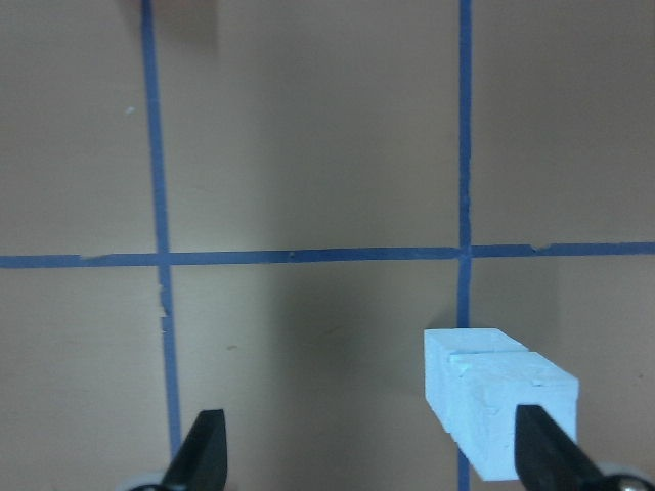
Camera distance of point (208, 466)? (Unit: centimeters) 12.5 cm
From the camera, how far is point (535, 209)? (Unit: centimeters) 38.3 cm
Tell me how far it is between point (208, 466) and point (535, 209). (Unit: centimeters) 33.7 cm
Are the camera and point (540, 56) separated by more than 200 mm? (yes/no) yes
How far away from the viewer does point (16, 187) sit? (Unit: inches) 14.4 in
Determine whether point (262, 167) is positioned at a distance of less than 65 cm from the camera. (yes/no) yes
